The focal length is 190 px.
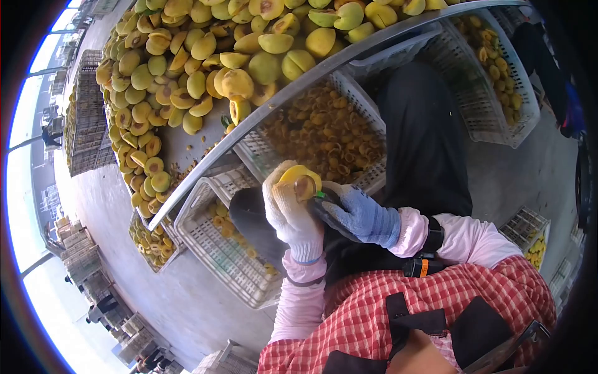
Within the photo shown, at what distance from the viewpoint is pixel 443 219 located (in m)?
0.240

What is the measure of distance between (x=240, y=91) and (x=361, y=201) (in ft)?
0.834

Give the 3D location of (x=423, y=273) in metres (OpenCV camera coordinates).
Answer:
(0.185, 0.132, 0.220)

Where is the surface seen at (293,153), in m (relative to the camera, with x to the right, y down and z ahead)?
(-0.023, -0.115, 0.690)

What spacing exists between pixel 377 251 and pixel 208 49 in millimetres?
502

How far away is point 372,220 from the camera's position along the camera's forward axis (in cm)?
23.5

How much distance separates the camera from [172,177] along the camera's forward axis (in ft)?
1.420

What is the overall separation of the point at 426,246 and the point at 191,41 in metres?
0.565

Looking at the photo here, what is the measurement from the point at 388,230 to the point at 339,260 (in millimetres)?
188

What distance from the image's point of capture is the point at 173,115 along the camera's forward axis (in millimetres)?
345

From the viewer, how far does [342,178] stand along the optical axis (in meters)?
0.664

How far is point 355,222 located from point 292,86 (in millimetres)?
225

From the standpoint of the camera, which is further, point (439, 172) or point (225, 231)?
point (225, 231)

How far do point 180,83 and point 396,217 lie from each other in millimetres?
517

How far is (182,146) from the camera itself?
1.361 ft

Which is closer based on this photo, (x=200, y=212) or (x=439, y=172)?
(x=439, y=172)

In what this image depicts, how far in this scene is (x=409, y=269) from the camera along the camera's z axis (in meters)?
0.232

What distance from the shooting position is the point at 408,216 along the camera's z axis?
0.249m

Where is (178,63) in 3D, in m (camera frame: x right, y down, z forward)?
(-0.260, -0.260, 0.286)

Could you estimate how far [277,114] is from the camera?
2.385 feet
